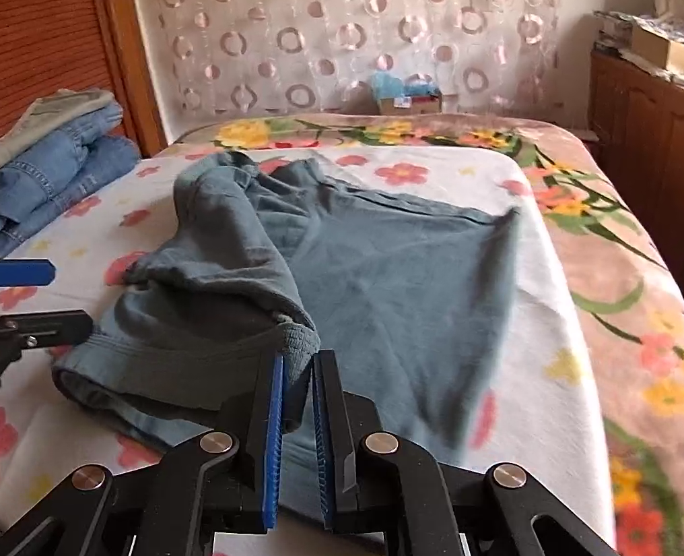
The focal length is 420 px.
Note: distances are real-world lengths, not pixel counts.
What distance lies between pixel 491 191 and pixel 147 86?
234.4 centimetres

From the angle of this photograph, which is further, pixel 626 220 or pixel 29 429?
pixel 626 220

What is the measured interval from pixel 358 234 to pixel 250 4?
2.07m

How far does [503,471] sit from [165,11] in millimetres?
2518

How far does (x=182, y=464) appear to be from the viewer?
0.07 metres

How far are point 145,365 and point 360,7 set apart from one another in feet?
6.75

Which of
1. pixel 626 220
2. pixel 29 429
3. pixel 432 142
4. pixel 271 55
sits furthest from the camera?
pixel 271 55

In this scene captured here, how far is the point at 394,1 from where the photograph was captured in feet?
5.53

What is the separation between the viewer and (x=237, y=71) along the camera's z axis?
2.01 meters

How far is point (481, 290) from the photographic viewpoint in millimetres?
248

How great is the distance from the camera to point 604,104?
62.85 inches

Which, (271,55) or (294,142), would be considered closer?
(294,142)

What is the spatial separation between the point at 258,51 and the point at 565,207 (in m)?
1.76

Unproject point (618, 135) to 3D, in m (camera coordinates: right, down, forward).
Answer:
(1.279, -0.618, 1.515)

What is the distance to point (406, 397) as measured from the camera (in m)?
0.19

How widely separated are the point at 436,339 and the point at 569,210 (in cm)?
80.3

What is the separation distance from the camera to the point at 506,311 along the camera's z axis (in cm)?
23.5

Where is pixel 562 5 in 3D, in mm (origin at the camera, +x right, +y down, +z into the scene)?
(1123, -1288, 1505)

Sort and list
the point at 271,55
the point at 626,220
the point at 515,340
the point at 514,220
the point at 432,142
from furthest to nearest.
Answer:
the point at 271,55
the point at 432,142
the point at 626,220
the point at 514,220
the point at 515,340

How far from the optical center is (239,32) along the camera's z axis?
6.135ft

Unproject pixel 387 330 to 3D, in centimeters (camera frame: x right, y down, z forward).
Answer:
(2.4, 2.8, 22.1)

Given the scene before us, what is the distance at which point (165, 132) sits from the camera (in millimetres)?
2295
